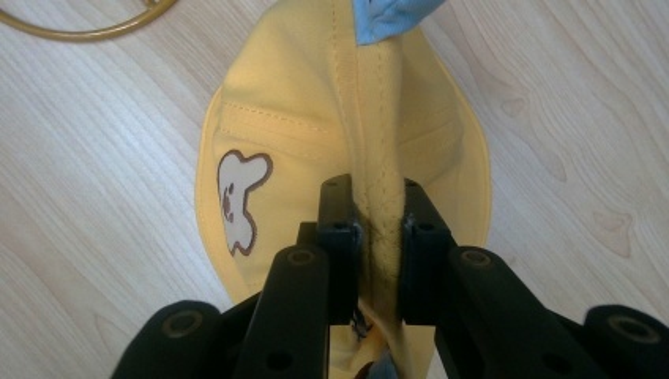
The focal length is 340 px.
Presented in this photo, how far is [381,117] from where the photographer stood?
0.276 feet

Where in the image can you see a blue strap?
[390, 16]

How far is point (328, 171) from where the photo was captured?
12.8 cm

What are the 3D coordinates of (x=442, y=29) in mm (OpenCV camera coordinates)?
(66, -98, 208)

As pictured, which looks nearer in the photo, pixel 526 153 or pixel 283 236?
pixel 283 236

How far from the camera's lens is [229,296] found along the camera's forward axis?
210 mm

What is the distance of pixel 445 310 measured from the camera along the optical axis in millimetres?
75

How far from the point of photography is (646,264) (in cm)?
22.5

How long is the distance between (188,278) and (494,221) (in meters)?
0.195

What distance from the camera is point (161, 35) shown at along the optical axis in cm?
20.2

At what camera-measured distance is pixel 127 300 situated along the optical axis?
210mm

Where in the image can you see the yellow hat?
(316, 119)

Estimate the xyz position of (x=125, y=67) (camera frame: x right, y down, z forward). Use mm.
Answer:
(-124, -72, 202)

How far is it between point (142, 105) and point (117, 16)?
2.08 inches

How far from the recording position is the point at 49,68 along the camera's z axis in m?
0.200

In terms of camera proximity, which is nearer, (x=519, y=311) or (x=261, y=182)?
(x=519, y=311)

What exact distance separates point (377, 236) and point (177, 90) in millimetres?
173

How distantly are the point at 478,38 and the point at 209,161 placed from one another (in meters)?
0.180
